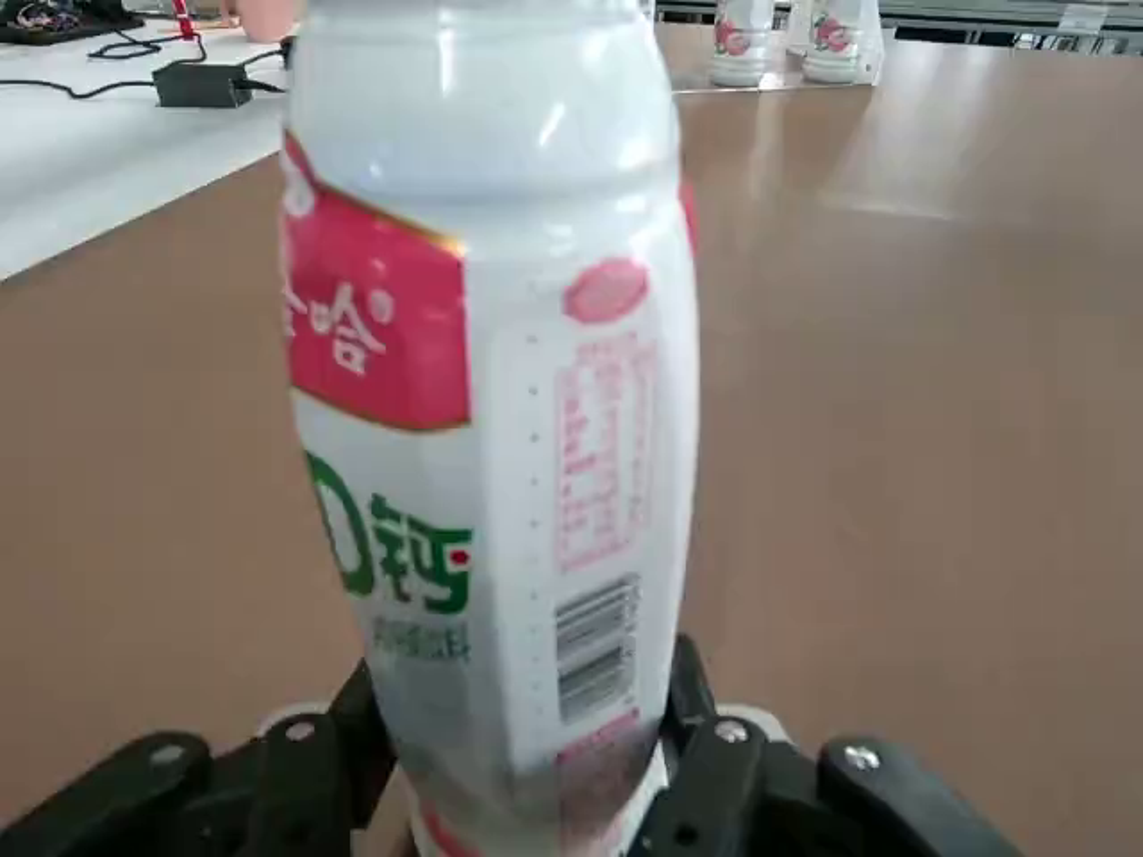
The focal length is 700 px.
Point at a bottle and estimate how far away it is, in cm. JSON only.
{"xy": [490, 268], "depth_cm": 6.8}
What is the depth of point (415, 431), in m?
0.076
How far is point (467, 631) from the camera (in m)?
0.091
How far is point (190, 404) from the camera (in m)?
0.307
